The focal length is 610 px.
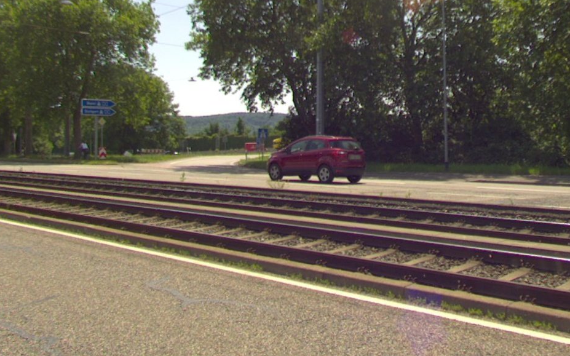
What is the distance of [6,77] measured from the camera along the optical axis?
205 feet

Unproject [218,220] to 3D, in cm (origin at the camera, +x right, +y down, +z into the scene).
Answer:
(-127, 79, 1240)

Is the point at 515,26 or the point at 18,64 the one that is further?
the point at 18,64

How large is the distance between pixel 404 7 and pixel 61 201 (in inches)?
855

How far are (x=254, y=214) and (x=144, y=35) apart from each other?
47572mm

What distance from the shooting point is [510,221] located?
11.2 meters

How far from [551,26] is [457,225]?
17.0m

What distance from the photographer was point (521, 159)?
28649mm

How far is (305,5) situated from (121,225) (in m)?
32.6

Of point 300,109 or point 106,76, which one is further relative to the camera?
point 106,76

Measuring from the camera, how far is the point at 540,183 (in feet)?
71.9

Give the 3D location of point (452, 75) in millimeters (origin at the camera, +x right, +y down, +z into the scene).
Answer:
(8460, -5019, 30093)

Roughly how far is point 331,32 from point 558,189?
51.7 ft

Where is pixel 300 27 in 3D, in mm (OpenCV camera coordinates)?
(1054, -9678, 40103)

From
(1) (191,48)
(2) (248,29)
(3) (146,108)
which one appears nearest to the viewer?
(2) (248,29)

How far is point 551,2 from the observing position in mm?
24507

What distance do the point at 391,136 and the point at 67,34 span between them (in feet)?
90.8

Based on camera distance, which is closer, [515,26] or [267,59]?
[515,26]

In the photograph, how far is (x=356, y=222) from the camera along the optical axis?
11201 mm

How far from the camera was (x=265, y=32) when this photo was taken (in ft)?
136

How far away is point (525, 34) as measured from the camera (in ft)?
85.1

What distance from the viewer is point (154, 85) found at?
61046 mm

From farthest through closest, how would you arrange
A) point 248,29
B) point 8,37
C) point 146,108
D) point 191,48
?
point 146,108, point 8,37, point 191,48, point 248,29
